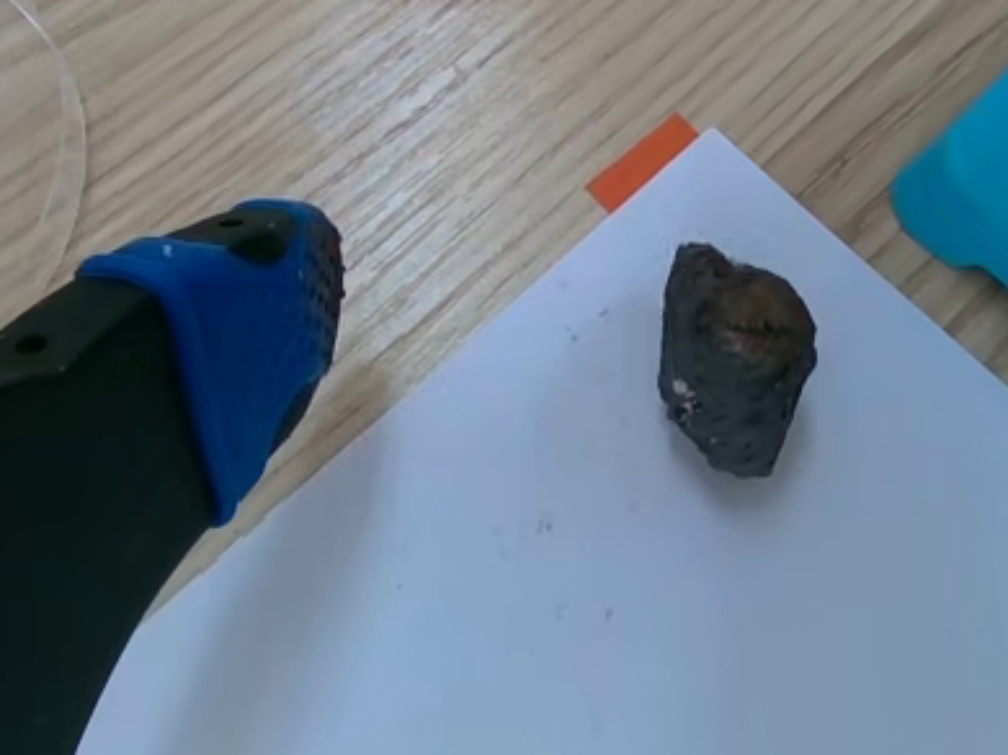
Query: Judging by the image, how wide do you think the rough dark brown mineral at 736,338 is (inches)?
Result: 0.7 inches
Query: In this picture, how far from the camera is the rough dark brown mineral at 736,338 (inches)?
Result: 4.6 inches
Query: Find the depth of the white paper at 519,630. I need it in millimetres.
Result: 121 millimetres
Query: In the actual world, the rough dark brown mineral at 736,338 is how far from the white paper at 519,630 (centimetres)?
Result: 4.4 centimetres
